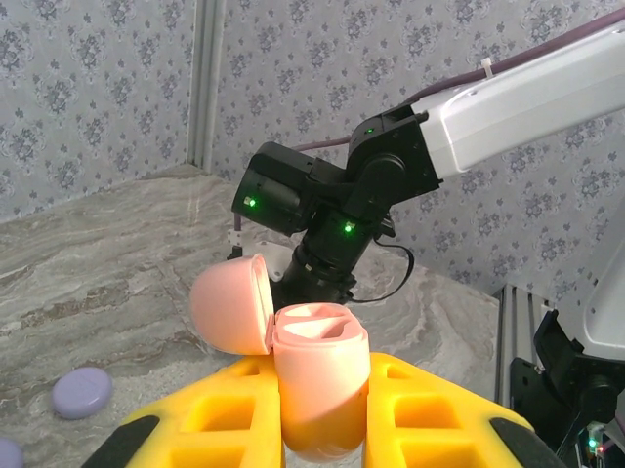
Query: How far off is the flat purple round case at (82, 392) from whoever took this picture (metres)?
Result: Roughly 0.350 m.
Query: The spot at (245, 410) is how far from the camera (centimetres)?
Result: Roughly 7.0 cm.
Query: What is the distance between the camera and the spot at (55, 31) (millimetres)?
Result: Roughly 542 mm.
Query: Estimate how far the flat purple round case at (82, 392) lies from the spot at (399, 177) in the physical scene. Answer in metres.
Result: Roughly 0.342 m.
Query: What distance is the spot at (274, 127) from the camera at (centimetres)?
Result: Roughly 82.0 cm.
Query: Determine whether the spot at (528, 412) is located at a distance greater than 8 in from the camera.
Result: Yes.
